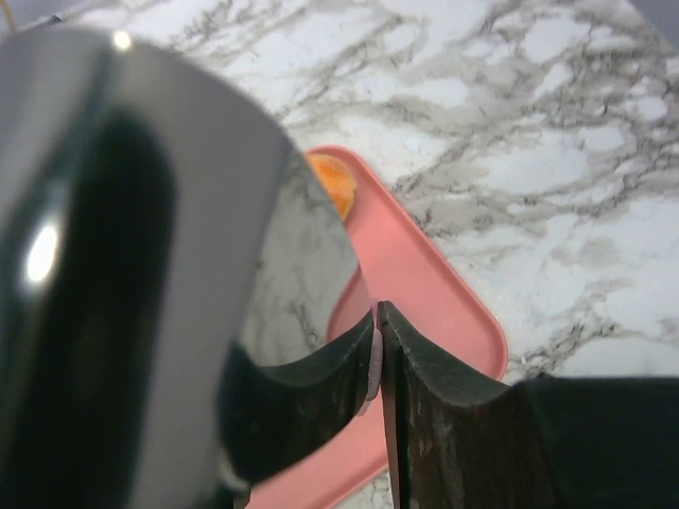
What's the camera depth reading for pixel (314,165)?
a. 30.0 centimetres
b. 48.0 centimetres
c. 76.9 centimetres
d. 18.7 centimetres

a. 30.0 centimetres

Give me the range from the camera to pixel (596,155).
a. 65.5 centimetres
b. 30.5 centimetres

b. 30.5 centimetres

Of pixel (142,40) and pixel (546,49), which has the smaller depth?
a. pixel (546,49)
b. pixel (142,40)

a. pixel (546,49)

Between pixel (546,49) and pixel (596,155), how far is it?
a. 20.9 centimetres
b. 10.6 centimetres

b. 10.6 centimetres

